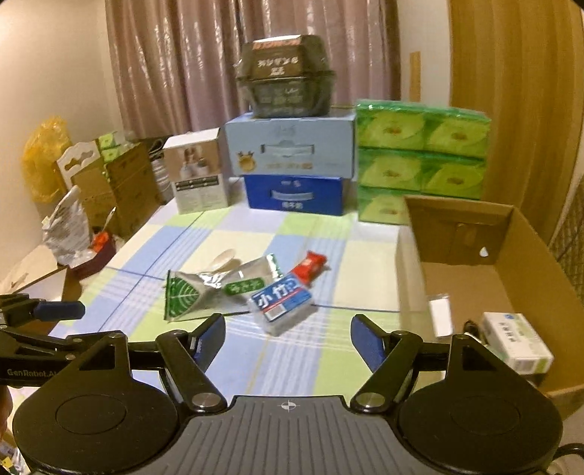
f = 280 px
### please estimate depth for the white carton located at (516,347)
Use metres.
0.232 m

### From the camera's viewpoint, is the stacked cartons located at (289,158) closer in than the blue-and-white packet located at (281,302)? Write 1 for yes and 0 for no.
0

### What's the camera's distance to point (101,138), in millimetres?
1239 mm

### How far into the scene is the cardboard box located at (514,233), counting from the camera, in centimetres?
36.1 cm

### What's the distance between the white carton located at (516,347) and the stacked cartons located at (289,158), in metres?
0.525 m

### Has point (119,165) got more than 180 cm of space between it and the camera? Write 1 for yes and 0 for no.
0

